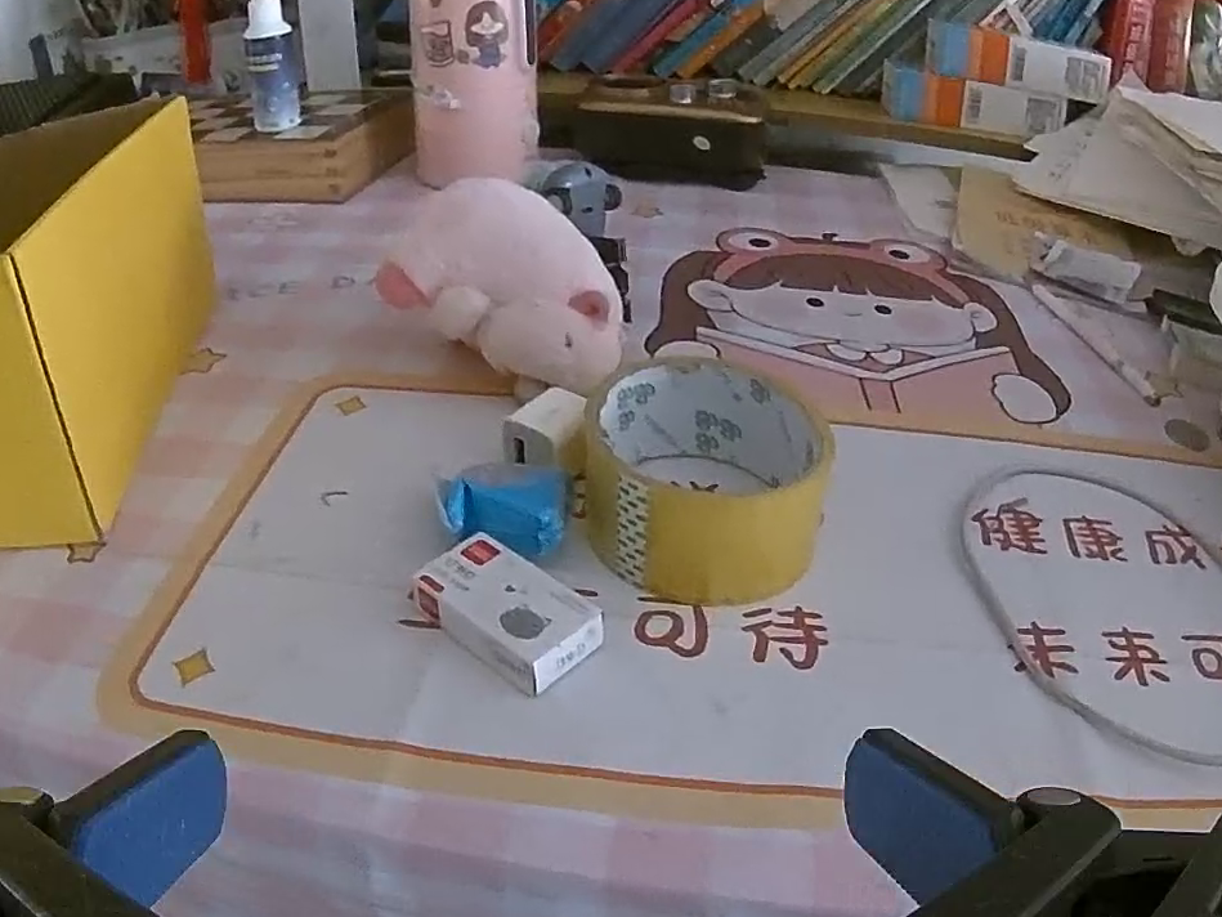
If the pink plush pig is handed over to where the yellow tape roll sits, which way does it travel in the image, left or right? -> Right.
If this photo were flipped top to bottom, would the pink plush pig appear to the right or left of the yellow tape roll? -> Left.
